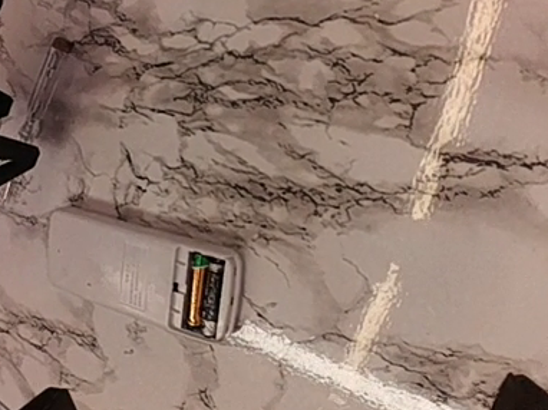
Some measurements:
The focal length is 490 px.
Could you figure out which of the point at column 147, row 13 and the point at column 451, row 7 is farther away? Format: JSON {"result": "point at column 147, row 13"}
I'd like to know the distance between the point at column 446, row 284 and the point at column 388, row 367. Report lengths in centimetres. A rough figure will do. Format: JSON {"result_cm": 5}
How far away from the viewer does the point at column 446, row 284 sit? Report lengths in centimetres. A rough figure will do. Format: JSON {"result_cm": 23}
